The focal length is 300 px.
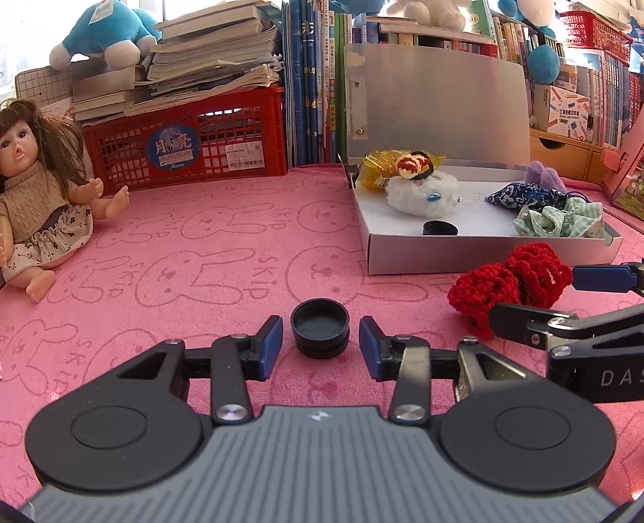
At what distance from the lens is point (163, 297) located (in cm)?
21.0

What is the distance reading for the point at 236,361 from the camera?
8.5 centimetres

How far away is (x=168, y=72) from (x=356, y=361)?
1.523 ft

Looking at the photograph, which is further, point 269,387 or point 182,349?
point 269,387

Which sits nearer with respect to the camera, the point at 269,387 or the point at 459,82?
the point at 269,387

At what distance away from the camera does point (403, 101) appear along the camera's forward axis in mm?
402

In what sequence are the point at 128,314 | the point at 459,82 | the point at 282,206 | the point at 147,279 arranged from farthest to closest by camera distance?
the point at 459,82 > the point at 282,206 > the point at 147,279 > the point at 128,314

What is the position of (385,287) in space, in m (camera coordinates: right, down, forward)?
(0.046, 0.025, 0.215)

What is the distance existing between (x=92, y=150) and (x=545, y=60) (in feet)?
2.769

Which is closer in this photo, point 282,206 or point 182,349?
point 182,349

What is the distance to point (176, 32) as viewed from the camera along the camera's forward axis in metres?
0.320

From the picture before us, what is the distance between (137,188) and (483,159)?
1.938 feet

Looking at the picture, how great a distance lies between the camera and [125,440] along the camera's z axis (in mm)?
43

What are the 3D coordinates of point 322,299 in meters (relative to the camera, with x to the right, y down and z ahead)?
(0.000, 0.027, 0.170)

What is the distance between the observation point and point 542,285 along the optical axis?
150 mm

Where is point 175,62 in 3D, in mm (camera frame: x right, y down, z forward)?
(-223, -291, 351)

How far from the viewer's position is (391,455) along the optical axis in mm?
47

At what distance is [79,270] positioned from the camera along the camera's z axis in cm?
24.4

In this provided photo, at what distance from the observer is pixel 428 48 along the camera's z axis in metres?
0.372

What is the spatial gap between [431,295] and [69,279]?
34.2 centimetres

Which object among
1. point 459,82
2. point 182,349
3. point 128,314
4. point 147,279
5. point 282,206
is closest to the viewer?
point 182,349

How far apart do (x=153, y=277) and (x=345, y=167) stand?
0.791ft

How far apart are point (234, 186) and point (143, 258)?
0.640 ft
